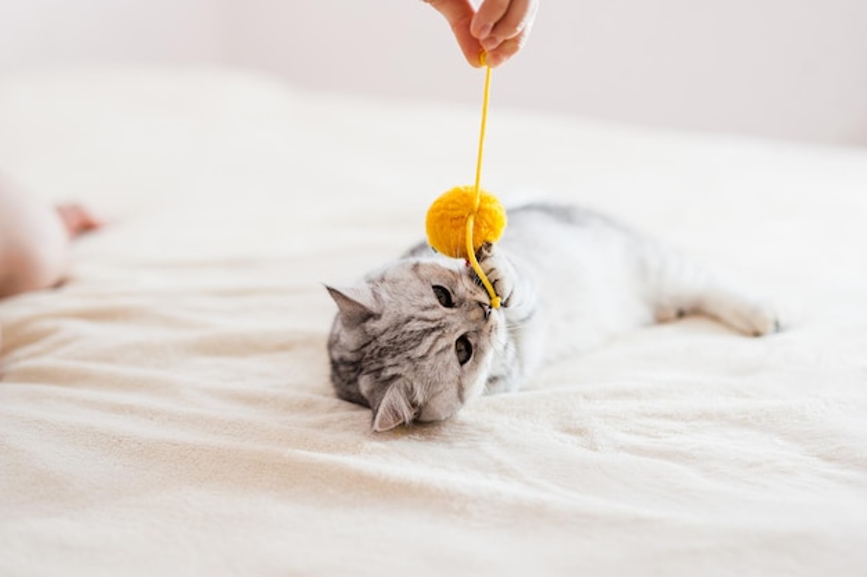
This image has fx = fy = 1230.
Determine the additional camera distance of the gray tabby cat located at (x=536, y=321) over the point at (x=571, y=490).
~7 inches
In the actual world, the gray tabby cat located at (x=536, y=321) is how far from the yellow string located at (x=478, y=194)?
~6 inches
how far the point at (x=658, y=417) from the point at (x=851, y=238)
~18 inches
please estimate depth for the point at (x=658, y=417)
~32 inches
